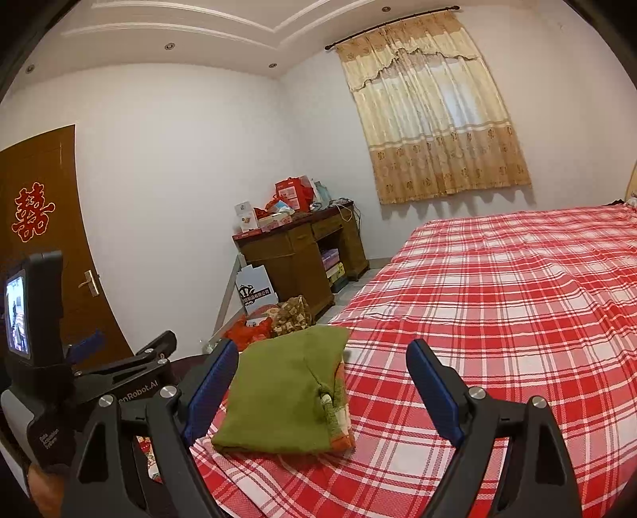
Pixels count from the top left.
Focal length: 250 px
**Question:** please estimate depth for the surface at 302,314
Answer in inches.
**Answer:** about 65.4 inches

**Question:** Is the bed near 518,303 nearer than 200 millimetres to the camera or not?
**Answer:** no

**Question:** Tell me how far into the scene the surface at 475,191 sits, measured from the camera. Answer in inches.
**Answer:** about 71.0 inches

